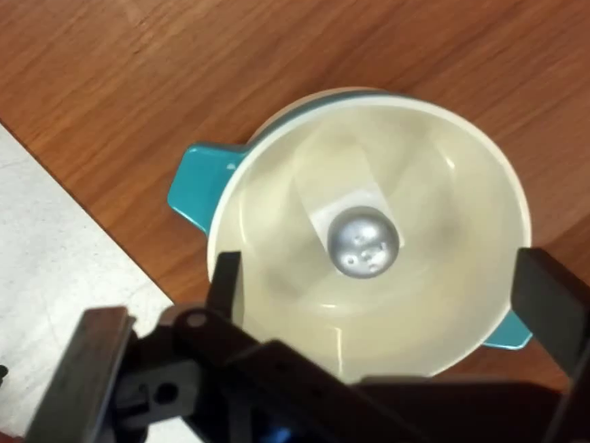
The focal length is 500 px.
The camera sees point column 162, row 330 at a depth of 115 millimeters.
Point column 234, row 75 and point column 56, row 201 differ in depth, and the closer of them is point column 234, row 75.
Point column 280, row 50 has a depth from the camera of 224 millimeters.
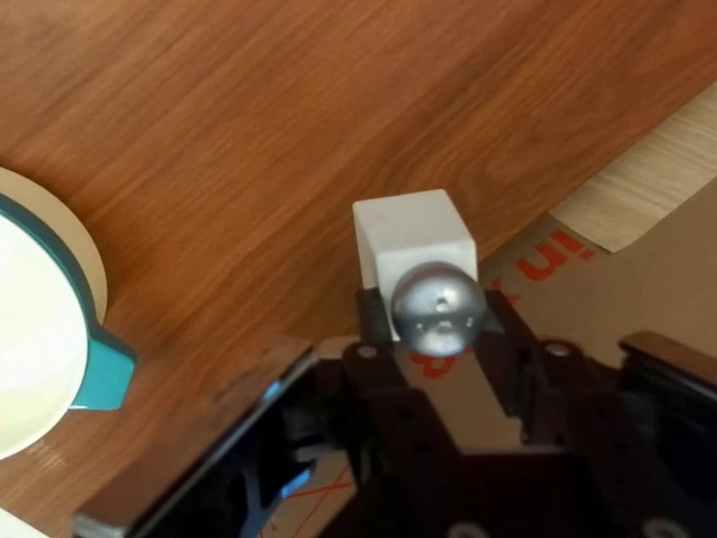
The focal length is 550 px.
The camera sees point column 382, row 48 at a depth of 260 millimeters.
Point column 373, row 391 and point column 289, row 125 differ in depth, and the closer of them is point column 373, row 391.
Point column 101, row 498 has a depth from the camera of 82 millimeters.
